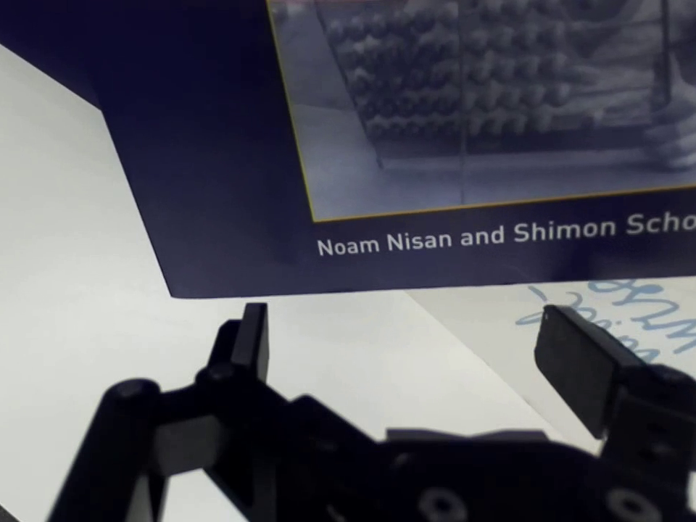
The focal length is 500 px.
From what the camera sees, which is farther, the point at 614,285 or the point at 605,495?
the point at 614,285

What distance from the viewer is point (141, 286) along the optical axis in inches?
10.11

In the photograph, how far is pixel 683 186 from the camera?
137 mm

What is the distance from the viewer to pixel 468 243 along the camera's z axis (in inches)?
6.14

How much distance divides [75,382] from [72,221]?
0.401 feet

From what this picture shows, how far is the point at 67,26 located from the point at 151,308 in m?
0.148

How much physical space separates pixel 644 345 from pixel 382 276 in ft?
0.351

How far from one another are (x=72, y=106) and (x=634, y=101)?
8.48 inches

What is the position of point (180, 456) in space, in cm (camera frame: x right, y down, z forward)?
(-3.6, 4.2, 10.4)

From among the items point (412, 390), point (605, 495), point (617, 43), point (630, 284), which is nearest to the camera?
point (605, 495)

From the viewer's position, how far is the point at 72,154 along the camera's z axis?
22.6cm

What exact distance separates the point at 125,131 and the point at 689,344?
21.4cm

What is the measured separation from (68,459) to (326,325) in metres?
0.257

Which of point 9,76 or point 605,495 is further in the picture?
point 9,76

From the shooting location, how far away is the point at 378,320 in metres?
0.235

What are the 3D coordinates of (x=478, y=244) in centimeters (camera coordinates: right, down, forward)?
(3.9, -0.5, 15.6)

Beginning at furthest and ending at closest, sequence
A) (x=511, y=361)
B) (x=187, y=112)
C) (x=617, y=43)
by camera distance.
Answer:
(x=511, y=361) > (x=187, y=112) > (x=617, y=43)

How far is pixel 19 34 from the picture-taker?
6.53 inches

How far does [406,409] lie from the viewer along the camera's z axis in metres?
0.259

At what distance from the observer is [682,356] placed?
0.197m

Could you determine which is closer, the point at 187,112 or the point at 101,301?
the point at 187,112

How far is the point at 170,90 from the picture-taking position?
0.489ft

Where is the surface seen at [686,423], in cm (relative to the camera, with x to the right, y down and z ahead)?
(6.3, 3.0, 9.9)
